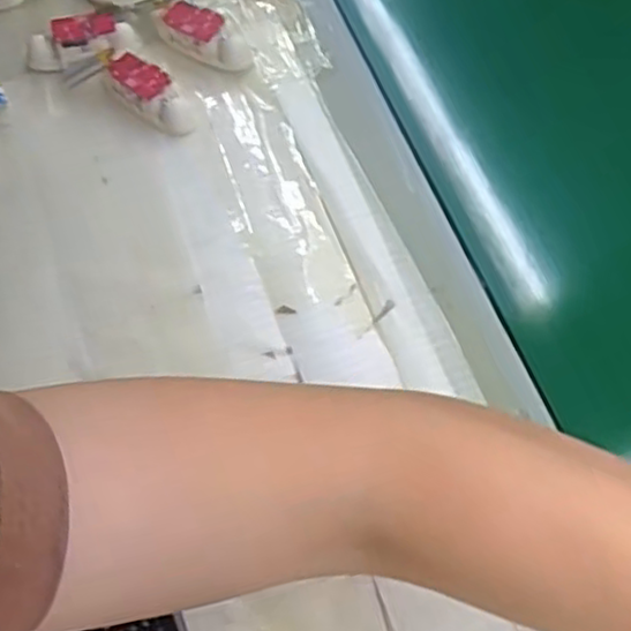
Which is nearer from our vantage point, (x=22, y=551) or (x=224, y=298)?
(x=22, y=551)

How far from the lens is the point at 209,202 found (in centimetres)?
42.0

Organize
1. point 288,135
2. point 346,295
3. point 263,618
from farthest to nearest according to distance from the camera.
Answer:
point 288,135, point 346,295, point 263,618

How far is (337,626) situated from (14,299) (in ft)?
0.733

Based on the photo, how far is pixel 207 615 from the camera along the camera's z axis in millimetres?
328

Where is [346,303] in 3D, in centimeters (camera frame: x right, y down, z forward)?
(1.5, -0.6, 39.4)

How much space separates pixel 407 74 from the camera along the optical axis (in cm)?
47.5

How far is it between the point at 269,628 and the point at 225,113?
28.4cm

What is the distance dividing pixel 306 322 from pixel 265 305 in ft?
0.071

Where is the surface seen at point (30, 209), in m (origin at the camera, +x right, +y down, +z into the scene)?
(-0.153, -0.057, 0.431)

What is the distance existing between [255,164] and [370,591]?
0.752 feet

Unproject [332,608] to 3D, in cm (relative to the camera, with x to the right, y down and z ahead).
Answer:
(0.7, 11.7, 32.9)

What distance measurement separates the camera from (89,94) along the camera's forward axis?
1.534 ft

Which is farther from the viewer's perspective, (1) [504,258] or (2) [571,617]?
(1) [504,258]

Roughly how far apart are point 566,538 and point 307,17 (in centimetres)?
38.4

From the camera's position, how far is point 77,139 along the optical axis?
1.510 ft

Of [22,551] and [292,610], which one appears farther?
[292,610]

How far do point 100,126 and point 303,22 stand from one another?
0.137 m

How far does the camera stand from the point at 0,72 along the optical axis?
47.5 centimetres

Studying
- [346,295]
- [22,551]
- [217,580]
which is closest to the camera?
[22,551]

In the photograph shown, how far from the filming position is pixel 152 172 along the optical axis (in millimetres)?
441

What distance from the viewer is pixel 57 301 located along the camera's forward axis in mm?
407

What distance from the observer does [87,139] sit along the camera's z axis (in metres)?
0.457
